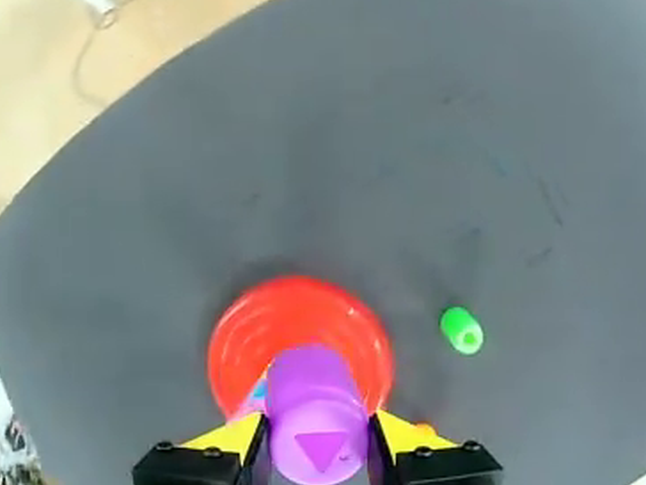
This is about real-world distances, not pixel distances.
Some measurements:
The direct distance between point (x=345, y=315) and point (x=361, y=57) works out to 23 centimetres.
Of point (x=121, y=41) and point (x=345, y=315), the one farther from the camera is point (x=121, y=41).
The depth at point (x=247, y=471) is 8 centimetres.
The distance between the lens and point (x=361, y=57) is 32 centimetres.
Point (x=465, y=123) and point (x=247, y=471) sit about 32 centimetres from each other.
